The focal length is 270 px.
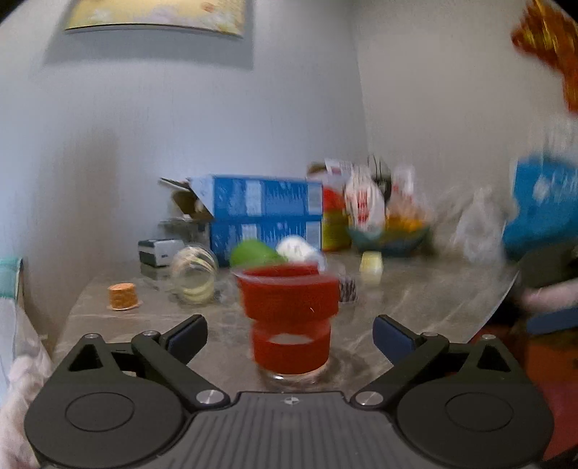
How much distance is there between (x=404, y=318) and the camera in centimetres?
26.2

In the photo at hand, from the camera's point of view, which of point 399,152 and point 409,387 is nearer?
point 409,387

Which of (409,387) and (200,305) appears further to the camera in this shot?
(200,305)

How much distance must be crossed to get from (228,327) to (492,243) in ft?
1.97

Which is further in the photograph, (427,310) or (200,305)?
(200,305)

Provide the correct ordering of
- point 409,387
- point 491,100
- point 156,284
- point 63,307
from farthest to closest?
point 491,100 > point 63,307 > point 156,284 > point 409,387

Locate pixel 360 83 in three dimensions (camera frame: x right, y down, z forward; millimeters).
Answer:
(367, -889, 1142)

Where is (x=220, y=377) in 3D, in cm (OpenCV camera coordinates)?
(-4.7, 8.4, 16.8)

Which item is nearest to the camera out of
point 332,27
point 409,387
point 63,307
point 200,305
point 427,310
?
point 409,387

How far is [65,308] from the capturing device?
0.57m

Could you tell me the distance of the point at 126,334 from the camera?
22.5cm

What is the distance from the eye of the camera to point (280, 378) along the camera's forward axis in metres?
0.17

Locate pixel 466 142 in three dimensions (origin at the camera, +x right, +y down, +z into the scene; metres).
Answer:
(0.678, -0.435, 0.798)

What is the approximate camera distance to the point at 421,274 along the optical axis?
1.468 feet

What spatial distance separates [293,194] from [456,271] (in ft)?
1.40

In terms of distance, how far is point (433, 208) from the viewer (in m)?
0.65

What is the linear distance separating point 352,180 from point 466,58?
2.636 ft

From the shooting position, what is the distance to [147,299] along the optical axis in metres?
0.35

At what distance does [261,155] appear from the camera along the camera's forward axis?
897 mm

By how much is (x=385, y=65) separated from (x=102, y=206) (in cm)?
132.3

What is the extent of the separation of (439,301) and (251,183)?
46.6 cm

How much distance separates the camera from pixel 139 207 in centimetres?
69.1

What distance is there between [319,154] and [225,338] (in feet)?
3.15
